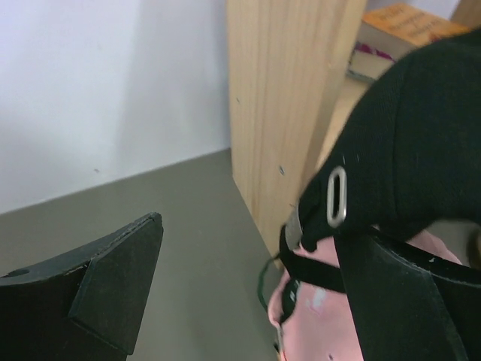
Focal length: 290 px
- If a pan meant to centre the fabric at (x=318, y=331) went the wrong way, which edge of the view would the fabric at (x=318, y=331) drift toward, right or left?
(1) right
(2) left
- (1) right
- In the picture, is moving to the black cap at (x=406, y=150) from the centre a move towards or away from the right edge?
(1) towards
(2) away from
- (1) towards
